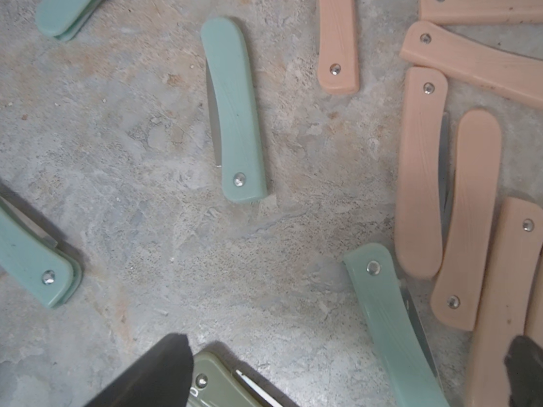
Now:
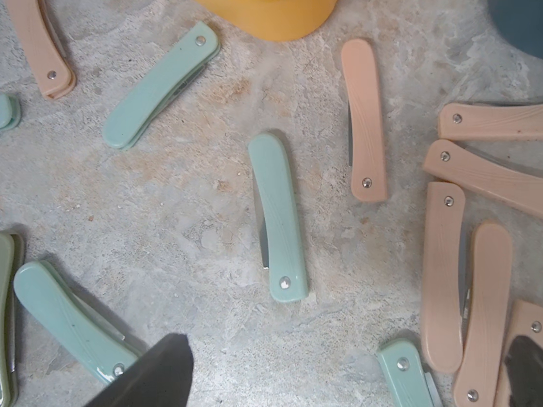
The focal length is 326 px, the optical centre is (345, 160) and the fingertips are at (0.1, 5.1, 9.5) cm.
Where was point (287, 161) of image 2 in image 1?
[245, 50]
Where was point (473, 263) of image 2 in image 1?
[455, 157]
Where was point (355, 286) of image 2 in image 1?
[321, 187]
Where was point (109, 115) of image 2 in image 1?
[45, 2]
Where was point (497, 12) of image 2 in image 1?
out of view
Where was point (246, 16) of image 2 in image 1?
out of view
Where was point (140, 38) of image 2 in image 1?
out of view
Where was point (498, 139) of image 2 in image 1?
[487, 21]
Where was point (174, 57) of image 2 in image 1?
out of view
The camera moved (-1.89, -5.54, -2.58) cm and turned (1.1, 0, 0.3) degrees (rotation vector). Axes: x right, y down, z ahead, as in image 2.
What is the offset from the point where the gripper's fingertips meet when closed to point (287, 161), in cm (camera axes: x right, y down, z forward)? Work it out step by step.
Same point in image 1: (245, 50)
Lens distortion: small
Corrected for the turn = (245, 50) rotated by (-1.1, 0, -0.3) degrees = (245, 57)
Disparity in y = 57 - 161 = -104 px
Pixels from centre = 57 - 160 = -103 px
Depth = (focal length × move down - pixels from centre × move ahead) / disparity = (326 × (-5.54) - (-103) × (-2.58)) / (-104) = (-1806.04 - 265.74) / (-104) = -2071.78 / (-104) = 19.9 cm
Right of the camera = (x - centre x) × depth / focal length = (287 - 345) × 19.9 / 326 = -3.5 cm
Down from the camera = (y - centre y) × depth / focal length = (161 - 160) × 19.9 / 326 = 0.1 cm
From the fingertips = (right, down, depth) - fingertips = (-3.5, 0.1, 19.9) - (0.1, 5.1, 9.5) = (-3.6, -5.0, 10.4) cm
Would closing now pinch that exact spot? no
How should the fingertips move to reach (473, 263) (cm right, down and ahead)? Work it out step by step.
Same point in image 1: (455, 157)
Lens distortion: small
Corrected for the turn = (455, 157) rotated by (-1.1, 0, -0.3) degrees = (455, 163)
Disparity in y = 163 - 263 = -100 px
Pixels from centre = 163 - 160 = 3 px
Depth = (focal length × move down - pixels from centre × move ahead) / disparity = (326 × (-5.54) - 3 × (-2.58)) / (-100) = (-1806.04 - (-7.74)) / (-100) = -1798.3 / (-100) = 18.0 cm
Right of the camera ≈ 7.0 cm
Down from the camera ≈ 5.3 cm
From the fingertips = (right, down, depth) - fingertips = (7.0, 5.3, 18.0) - (0.1, 5.1, 9.5) = (6.9, 0.2, 8.5) cm
Would closing now pinch that exact spot? no
